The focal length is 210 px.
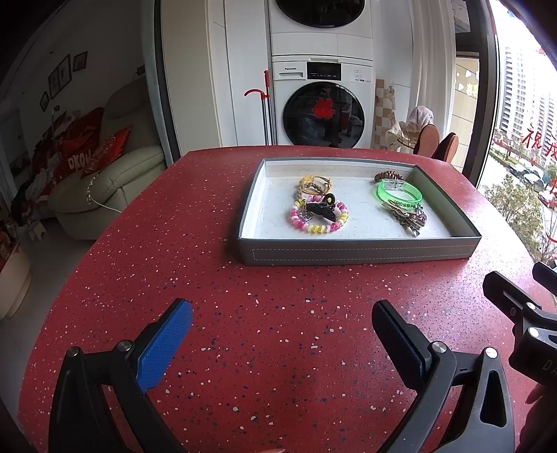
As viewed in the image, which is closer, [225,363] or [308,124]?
[225,363]

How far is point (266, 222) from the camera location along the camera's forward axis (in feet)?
0.880

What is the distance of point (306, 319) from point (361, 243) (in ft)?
0.278

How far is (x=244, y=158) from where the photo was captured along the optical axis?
458 mm

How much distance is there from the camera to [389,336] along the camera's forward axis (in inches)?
3.32

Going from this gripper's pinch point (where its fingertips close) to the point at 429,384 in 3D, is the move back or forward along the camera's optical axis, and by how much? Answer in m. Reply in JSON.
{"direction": "back", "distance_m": 0.086}

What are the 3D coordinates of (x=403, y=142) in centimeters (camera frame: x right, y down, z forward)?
(63.0, -49.1, 89.0)

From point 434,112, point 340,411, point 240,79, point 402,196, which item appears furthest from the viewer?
point 240,79

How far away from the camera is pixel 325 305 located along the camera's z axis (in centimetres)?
18.0

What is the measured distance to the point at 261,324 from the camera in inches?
6.66

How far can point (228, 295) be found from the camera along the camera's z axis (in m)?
0.193

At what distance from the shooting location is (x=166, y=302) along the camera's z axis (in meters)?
0.187

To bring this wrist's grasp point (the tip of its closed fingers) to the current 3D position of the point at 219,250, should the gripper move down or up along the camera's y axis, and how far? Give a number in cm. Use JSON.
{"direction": "up", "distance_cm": 2.1}

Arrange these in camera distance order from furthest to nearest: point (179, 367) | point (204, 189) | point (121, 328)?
point (204, 189) → point (121, 328) → point (179, 367)

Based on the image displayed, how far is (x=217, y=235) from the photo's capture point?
260 mm

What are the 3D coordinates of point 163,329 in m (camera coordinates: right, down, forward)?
(-0.050, 0.039, 0.077)

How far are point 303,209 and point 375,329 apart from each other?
0.192 metres

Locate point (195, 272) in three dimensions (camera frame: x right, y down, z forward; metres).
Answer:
(-0.091, 0.036, 0.215)

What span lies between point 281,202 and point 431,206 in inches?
9.59

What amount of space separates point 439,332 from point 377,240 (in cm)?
10.9

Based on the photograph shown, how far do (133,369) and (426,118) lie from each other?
1.237m

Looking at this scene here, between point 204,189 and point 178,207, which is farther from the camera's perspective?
point 204,189

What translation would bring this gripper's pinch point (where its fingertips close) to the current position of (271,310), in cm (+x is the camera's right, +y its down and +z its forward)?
(-0.8, 2.7, 4.9)

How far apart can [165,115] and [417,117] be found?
1318mm

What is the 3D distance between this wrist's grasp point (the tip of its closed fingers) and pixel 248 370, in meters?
0.069

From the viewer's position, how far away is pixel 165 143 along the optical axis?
100.8cm

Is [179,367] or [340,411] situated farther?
[179,367]
